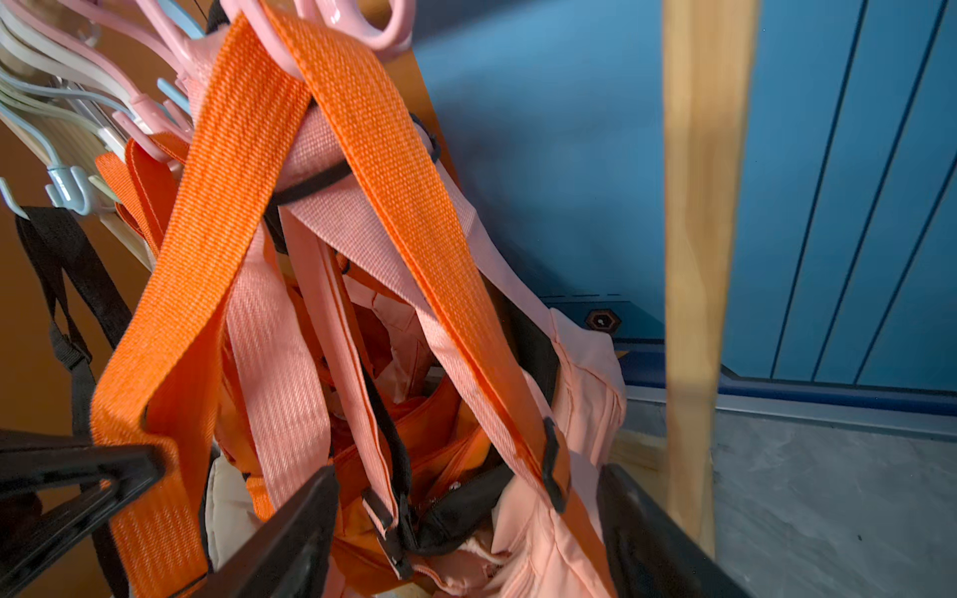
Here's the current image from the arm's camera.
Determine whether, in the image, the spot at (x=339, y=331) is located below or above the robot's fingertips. In the image, the spot at (x=339, y=331) is above the robot's fingertips.
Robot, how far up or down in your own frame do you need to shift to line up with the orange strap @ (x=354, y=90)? That's 94 mm up, gripper frame.
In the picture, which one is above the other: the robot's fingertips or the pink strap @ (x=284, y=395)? The pink strap @ (x=284, y=395) appears above the robot's fingertips in the picture.
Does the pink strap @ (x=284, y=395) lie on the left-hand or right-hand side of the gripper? Confirmed: left.
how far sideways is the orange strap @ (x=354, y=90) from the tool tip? Estimate: 38 mm left.
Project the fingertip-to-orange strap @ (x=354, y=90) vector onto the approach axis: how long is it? About 61 mm.
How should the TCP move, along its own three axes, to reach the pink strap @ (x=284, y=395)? Move the gripper 103 mm left, 43 mm down and 79 mm forward.
